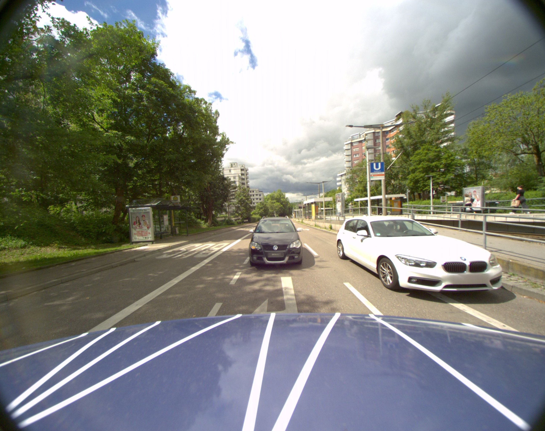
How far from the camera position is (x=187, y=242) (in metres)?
12.1

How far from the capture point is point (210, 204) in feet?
97.5

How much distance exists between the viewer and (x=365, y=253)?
15.0ft

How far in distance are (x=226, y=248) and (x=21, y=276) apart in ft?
22.0

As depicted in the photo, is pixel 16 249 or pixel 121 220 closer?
pixel 16 249

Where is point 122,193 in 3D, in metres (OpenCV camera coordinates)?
(-12.27, -1.96, 15.55)

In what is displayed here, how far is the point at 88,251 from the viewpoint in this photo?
11015 millimetres

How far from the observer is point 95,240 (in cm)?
1323

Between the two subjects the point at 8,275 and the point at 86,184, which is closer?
the point at 8,275

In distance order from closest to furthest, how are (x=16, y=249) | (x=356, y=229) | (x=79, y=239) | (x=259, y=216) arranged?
(x=356, y=229) → (x=16, y=249) → (x=79, y=239) → (x=259, y=216)

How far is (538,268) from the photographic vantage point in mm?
3898

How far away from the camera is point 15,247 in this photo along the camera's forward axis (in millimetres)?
9322

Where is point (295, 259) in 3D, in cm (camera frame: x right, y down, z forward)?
(61, 114, 527)

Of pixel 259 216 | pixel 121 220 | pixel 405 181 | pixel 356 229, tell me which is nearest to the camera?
pixel 356 229

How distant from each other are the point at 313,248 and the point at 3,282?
33.5 ft

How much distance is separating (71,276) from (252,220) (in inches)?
1814

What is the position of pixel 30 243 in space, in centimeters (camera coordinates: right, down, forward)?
(-1278, 137, 1005)

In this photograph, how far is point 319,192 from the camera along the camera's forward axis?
48006 mm

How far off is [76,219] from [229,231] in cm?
1245

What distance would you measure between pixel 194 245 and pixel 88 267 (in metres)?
5.47

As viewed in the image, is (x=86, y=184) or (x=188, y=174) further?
(x=188, y=174)

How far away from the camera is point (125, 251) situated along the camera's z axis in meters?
9.58

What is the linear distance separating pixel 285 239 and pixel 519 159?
44.1m
